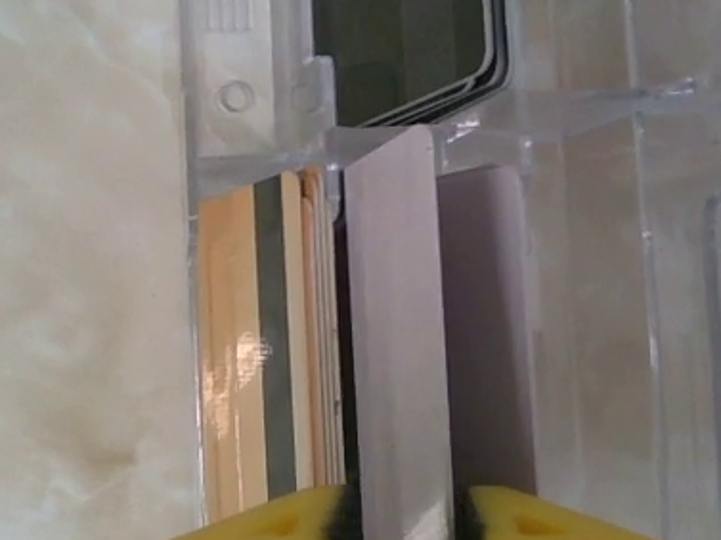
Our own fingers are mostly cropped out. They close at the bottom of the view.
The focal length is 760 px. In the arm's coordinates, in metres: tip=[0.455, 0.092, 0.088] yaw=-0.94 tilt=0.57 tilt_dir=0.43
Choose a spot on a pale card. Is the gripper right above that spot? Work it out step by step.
Pale card: pixel (400, 406)
Going straight down, the gripper lands at: (408, 524)
Error right in the picture ≈ -0.002 m
Error up in the picture ≈ 0.015 m
Picture right, in the arm's axes = (cos(yaw), sin(yaw)) = (cos(-0.94), sin(-0.94)) = (0.590, -0.808)
Picture up, in the arm's axes = (-sin(yaw), cos(yaw)) = (0.808, 0.590)
Move = error right * picture right + error up * picture up = -0.002 * (0.590, -0.808) + 0.015 * (0.808, 0.590) = (0.011, 0.010) m
New position = tip + move = (0.455, 0.092) + (0.011, 0.010) = (0.466, 0.102) m
Distance to move = sqrt(0.011^2 + 0.010^2) = 0.015 m
Lined up (within 0.02 m)? 0.015 < 0.02, so yes
